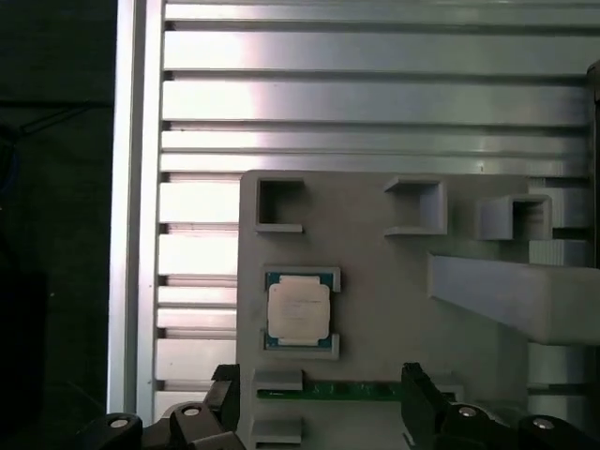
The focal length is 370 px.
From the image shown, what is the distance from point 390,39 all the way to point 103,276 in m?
1.11

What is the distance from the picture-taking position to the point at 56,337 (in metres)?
1.12

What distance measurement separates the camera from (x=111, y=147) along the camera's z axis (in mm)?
1140

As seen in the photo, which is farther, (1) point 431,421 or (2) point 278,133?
(2) point 278,133

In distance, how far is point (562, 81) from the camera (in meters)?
0.29

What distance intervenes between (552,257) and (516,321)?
16.7 cm

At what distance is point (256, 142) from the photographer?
0.29m

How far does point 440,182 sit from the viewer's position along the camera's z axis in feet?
0.79

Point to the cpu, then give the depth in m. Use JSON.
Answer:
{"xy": [298, 312], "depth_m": 0.261}

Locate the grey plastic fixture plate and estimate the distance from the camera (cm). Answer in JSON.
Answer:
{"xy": [375, 282], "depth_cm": 27.7}

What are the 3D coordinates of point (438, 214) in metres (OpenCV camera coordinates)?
(0.092, -0.010, 0.243)

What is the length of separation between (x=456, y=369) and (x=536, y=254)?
0.11 metres

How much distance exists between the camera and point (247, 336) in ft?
0.90

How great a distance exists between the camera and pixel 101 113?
1.14 metres

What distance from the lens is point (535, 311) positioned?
0.14 m

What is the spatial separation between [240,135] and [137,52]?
0.10 metres

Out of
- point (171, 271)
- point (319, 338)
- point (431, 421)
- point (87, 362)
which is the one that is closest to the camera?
point (431, 421)

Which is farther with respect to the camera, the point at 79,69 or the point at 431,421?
the point at 79,69

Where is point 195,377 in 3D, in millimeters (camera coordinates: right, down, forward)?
(-78, 113, 282)
